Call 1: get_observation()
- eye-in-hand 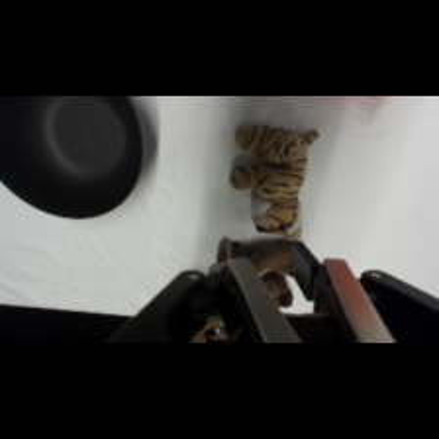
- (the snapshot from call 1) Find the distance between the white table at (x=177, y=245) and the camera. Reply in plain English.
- I'd say 0.357 m.
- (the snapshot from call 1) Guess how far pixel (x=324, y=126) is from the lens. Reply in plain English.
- Maybe 0.292 m.
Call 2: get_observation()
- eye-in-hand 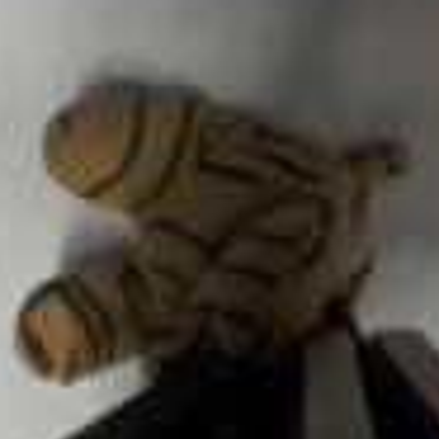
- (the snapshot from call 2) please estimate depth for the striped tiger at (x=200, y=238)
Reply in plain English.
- The depth is 0.141 m.
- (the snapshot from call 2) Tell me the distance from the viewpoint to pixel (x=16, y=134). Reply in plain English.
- Around 0.165 m.
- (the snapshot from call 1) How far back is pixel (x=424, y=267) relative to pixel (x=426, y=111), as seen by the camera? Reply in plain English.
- Roughly 0.080 m farther from the camera.
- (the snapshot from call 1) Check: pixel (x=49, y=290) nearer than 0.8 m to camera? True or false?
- true
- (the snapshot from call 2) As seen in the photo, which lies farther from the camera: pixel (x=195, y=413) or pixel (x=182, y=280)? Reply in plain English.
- Pixel (x=182, y=280) is farther.
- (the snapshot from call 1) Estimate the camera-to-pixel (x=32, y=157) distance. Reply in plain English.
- Its depth is about 0.290 m.
